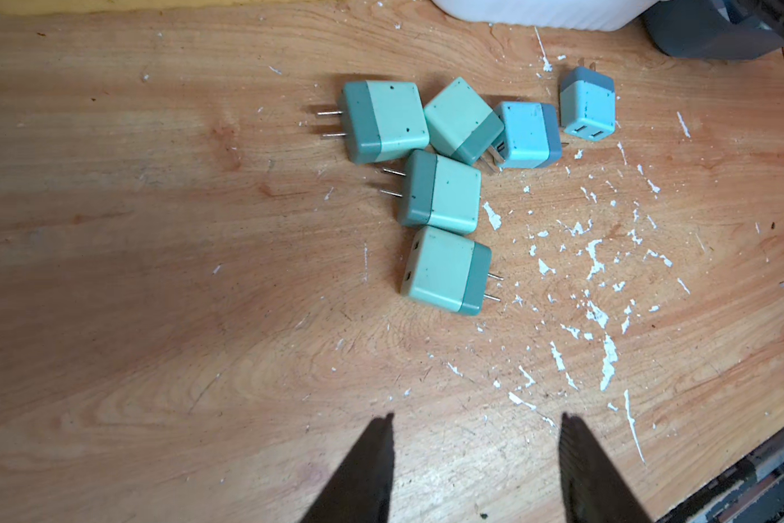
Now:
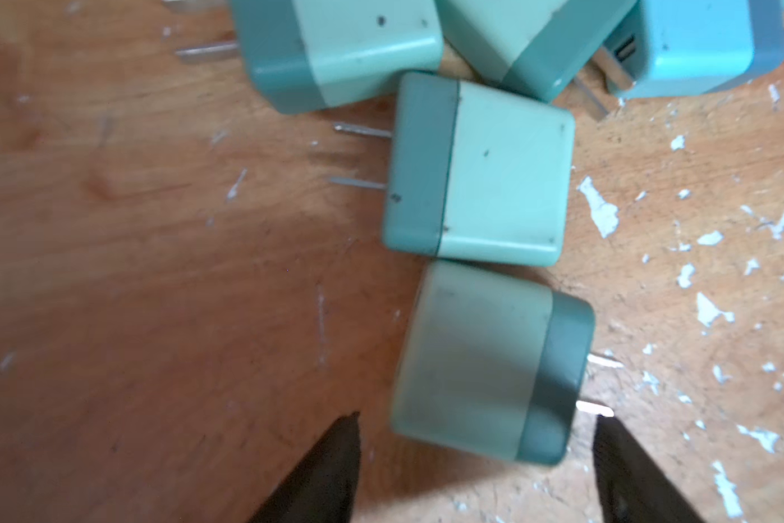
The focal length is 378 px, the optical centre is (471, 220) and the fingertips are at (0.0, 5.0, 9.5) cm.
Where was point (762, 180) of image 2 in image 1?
[565, 209]
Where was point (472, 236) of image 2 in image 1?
[442, 215]
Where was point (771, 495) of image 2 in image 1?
[578, 360]
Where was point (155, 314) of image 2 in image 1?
[288, 251]
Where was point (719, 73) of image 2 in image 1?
[537, 159]
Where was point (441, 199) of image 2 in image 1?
[431, 198]
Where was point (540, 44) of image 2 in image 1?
[467, 143]
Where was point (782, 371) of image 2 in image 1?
[579, 298]
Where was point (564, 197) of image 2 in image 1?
[477, 205]
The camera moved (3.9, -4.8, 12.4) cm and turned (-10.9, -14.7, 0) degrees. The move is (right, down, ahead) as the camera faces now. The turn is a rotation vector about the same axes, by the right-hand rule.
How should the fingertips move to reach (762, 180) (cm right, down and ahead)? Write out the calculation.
In image 1: (565, 209)
Lens distortion: small
Corrected for the turn = (565, 209) rotated by (10.9, 14.7, 0) degrees = (682, 130)
Parallax in x = 682 - 762 = -80 px
Pixels from centre = 682 - 471 = 211 px
Depth = (focal length · move right - pixels from centre · move ahead) / parallax = (378 · 3.9 - 211 · 12.4) / (-80) = (1474.2 - 2616.4) / (-80) = -1142.2 / (-80) = 14.3 cm
Right of the camera = (x - centre x) · depth / focal length = (762 - 471) · 14.3 / 378 = 11.0 cm
Down from the camera = (y - centre y) · depth / focal length = (180 - 220) · 14.3 / 378 = -1.5 cm
From the fingertips = (right, down, depth) - fingertips = (11.0, -1.5, 14.3) - (0.0, 5.0, 9.5) = (11.0, -6.5, 4.8) cm
Would the fingertips close on that exact spot? no
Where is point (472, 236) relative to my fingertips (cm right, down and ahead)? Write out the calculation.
In image 1: (442, 215)
Lens distortion: small
Corrected for the turn = (442, 215) rotated by (10.9, 14.7, 0) degrees = (541, 141)
Parallax in y = 141 - 236 = -95 px
Pixels from centre = 141 - 220 = -79 px
Depth = (focal length · move down - pixels from centre · move ahead) / parallax = (378 · (-4.8) - (-79) · 12.4) / (-95) = (-1814.4 - (-979.6)) / (-95) = -834.8 / (-95) = 8.8 cm
Right of the camera = (x - centre x) · depth / focal length = (472 - 471) · 8.8 / 378 = 0.0 cm
Down from the camera = (y - centre y) · depth / focal length = (236 - 220) · 8.8 / 378 = 0.4 cm
From the fingertips = (right, down, depth) - fingertips = (0.0, 0.4, 8.8) - (0.0, 5.0, 9.5) = (0.0, -4.6, -0.7) cm
Would the fingertips close on that exact spot? no
